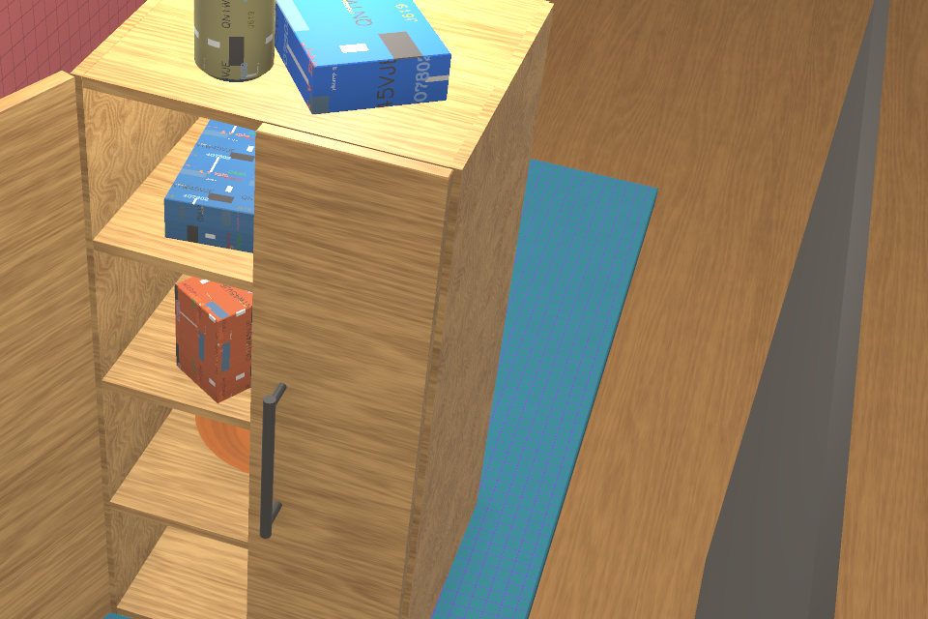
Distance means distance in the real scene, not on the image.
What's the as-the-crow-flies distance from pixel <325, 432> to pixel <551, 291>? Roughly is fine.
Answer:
83 centimeters
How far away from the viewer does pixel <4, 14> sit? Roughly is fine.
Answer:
178 centimeters
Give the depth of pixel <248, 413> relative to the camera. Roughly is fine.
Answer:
135 centimeters
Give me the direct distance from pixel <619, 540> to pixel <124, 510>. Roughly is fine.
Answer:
149 centimeters
